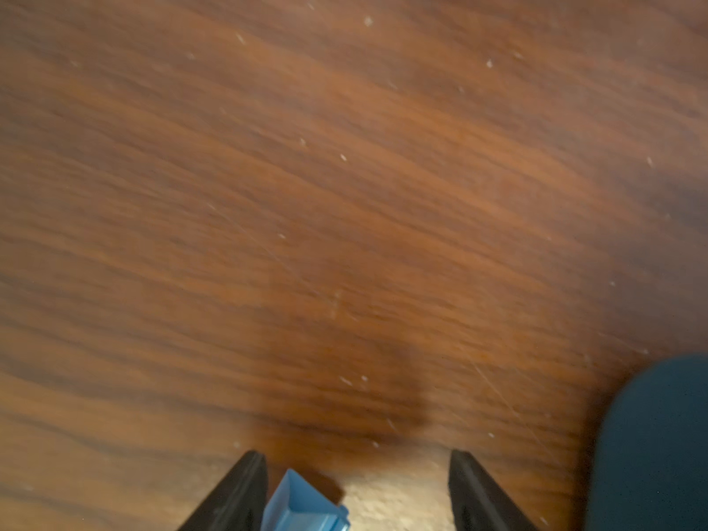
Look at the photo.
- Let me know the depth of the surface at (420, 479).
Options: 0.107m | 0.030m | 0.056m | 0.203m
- 0.107m
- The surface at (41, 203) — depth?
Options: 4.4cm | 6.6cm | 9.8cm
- 9.8cm
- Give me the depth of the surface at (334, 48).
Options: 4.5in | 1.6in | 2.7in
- 4.5in
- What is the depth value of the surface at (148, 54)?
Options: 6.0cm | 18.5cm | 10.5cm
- 10.5cm
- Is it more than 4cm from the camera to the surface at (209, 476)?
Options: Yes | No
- Yes
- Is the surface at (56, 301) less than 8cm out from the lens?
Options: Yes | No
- No
